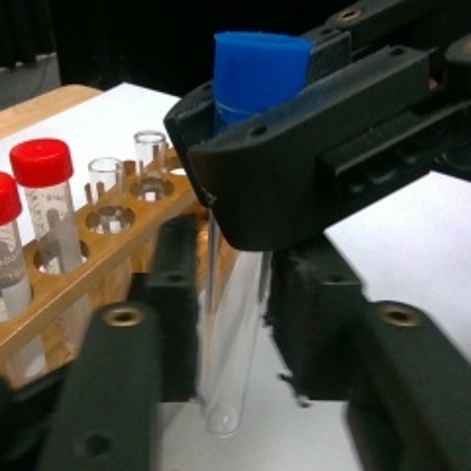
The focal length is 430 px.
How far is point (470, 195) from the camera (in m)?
0.38
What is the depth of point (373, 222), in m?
0.34
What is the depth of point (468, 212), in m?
0.36
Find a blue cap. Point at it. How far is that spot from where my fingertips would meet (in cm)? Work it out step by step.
Where the fingertips would meet: pixel (235, 260), depth ≈ 11.2 cm
Blue cap: pixel (261, 59), depth ≈ 6.8 cm
Forward = object depth - fingertip depth = 6.8 - 11.2 = -4.4 cm
Right of the fingertips ≈ 0.0 cm
Down from the fingertips ≈ -3.5 cm
Total distance = sqrt(forward^2 + right^2 + down^2) = sqrt((-4.4)^2 + 0.0^2 + (-3.5)^2) = 5.6 cm
